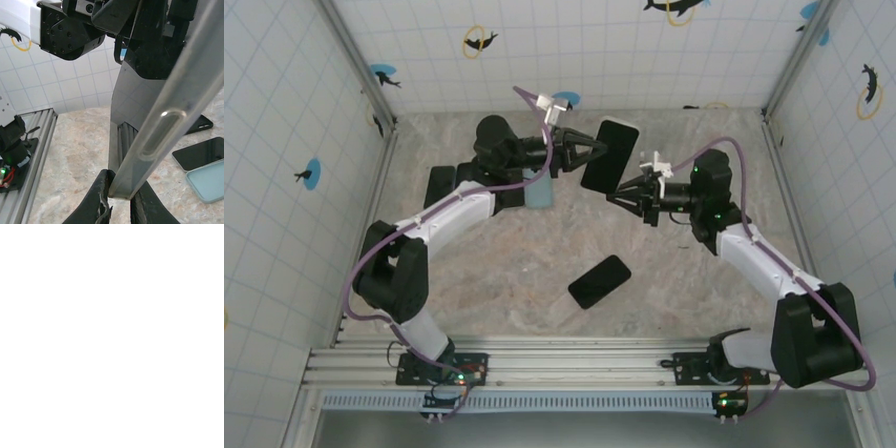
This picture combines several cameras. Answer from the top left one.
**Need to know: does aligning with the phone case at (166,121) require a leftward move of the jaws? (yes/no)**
No.

